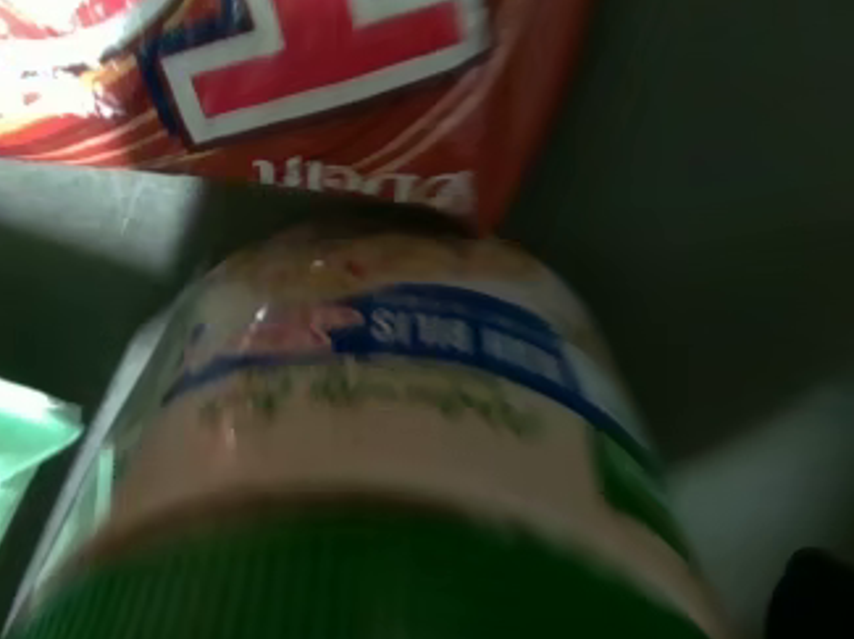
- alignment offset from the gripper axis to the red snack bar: left: 0.8 cm and up: 6.1 cm
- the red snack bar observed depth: 8.3 cm
